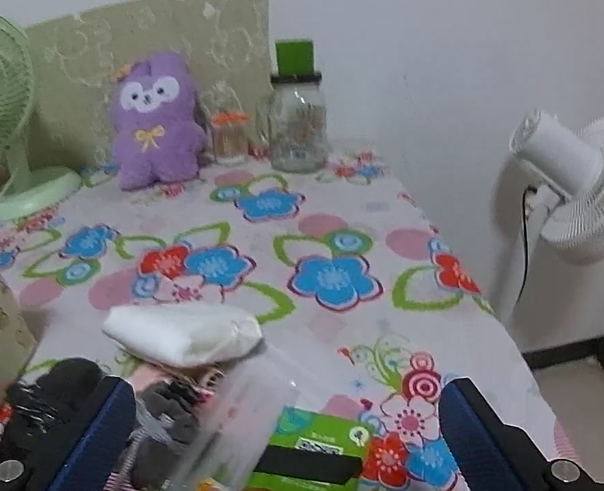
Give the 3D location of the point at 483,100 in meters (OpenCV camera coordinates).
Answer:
(0.341, -0.275, 0.709)

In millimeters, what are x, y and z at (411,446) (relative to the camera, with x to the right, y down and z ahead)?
(64, 114, 217)

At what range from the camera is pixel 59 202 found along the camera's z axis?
0.567 meters

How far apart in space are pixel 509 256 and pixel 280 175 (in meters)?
0.601

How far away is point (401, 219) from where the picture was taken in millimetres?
465

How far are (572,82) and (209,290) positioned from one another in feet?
2.679

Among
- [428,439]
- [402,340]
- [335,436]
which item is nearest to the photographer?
[335,436]

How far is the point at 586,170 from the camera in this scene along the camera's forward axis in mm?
578

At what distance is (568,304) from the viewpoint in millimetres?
1019

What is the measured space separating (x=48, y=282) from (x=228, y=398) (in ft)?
0.838

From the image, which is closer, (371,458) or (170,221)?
(371,458)

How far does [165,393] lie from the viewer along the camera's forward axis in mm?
195

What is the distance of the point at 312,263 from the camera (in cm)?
39.2

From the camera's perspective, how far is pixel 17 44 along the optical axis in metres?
0.404

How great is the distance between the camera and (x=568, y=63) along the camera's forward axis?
0.673 meters

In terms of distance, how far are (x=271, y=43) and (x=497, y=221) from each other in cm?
58.2

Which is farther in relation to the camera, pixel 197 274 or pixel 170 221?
pixel 170 221

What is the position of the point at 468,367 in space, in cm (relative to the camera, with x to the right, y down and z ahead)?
(11.8, 8.4, 27.1)

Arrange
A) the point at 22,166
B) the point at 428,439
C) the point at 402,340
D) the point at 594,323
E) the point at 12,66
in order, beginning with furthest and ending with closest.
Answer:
the point at 594,323, the point at 22,166, the point at 12,66, the point at 402,340, the point at 428,439

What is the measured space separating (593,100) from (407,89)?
0.448 metres

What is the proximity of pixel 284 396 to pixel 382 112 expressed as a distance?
581 mm

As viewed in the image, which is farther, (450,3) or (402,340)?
(450,3)

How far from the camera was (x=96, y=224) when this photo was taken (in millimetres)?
489
